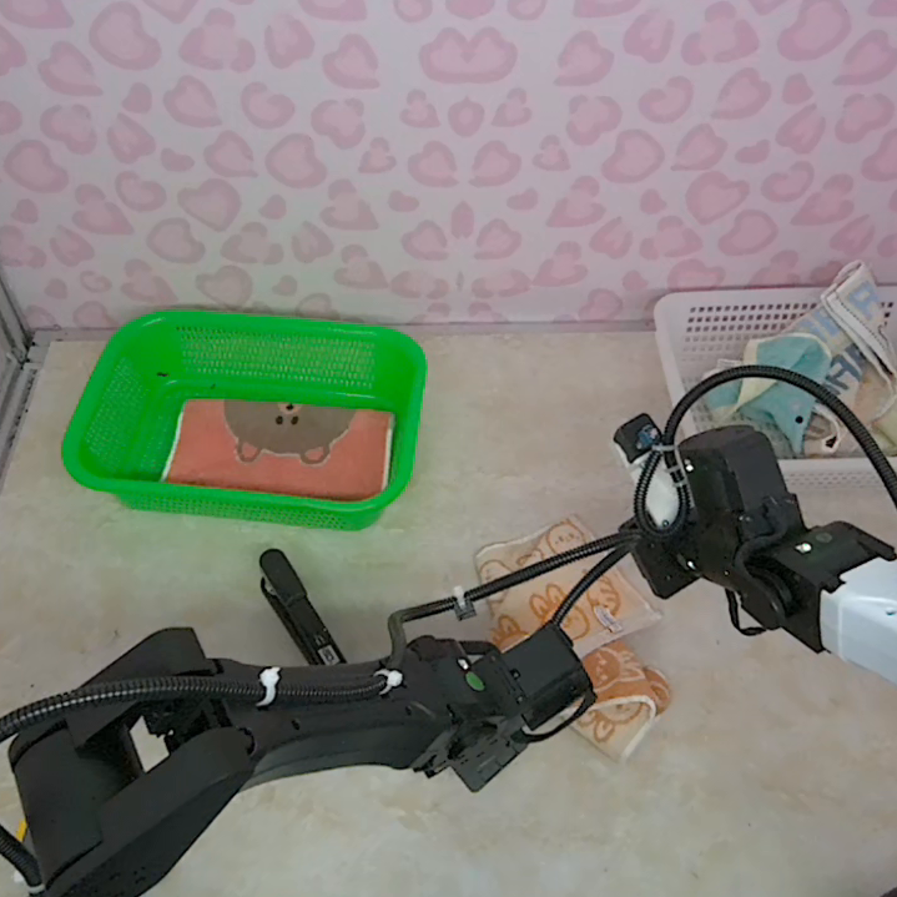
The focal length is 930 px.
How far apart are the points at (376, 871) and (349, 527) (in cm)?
34.0
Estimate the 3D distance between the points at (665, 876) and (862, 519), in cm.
46.5
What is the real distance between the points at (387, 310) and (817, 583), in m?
0.758
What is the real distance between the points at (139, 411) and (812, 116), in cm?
84.4
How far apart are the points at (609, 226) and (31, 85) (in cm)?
67.5
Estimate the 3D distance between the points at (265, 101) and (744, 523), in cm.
67.8
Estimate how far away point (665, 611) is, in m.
0.968
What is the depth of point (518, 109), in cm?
103.2
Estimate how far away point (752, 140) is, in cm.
105.7
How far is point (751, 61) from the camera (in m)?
0.985
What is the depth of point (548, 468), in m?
1.091
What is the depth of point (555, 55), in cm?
98.9
